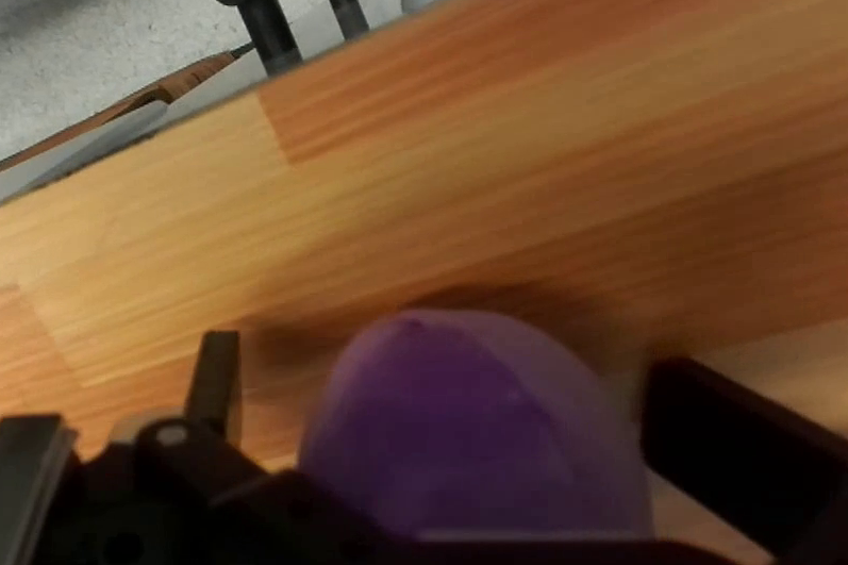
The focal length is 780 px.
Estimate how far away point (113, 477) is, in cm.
11.4
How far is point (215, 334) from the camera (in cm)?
15.3
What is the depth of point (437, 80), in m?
0.136
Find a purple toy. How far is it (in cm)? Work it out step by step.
Position in the image: (470, 415)
Endpoints: (312, 425), (628, 425)
Size in pixels = 628 - 312 = 316 px
Actual size ≈ 5.4 cm
Depth = focal length × actual size / size in pixels = 780 × 5.4 / 316 = 13.3 cm
